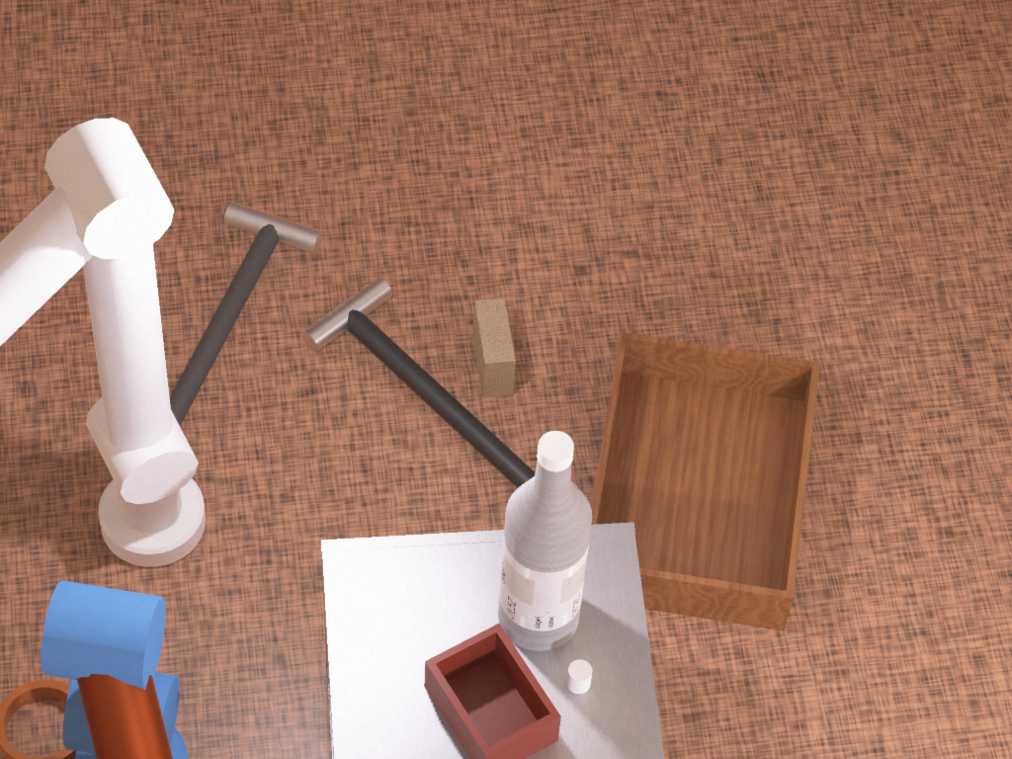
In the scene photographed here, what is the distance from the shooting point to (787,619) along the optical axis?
2.747 metres

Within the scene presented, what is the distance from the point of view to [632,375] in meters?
2.932

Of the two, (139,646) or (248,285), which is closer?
(139,646)

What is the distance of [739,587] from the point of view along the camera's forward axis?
8.905 ft

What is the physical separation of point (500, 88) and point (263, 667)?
0.806 meters

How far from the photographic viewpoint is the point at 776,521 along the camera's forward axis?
2.838m

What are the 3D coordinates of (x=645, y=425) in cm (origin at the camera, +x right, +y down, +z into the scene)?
(15.2, 5.0, 289.7)

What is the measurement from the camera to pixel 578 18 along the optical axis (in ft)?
10.547

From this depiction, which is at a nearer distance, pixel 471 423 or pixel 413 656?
pixel 413 656

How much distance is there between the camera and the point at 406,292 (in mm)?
2985

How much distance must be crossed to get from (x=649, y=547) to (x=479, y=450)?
8.32 inches

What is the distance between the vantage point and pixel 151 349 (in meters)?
2.497

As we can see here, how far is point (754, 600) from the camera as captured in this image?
8.940 ft

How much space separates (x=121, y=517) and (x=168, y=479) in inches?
5.20

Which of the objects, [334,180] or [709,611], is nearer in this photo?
[709,611]

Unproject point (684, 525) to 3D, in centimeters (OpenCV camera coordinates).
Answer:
(19.0, 15.5, 283.1)

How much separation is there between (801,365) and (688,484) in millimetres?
177
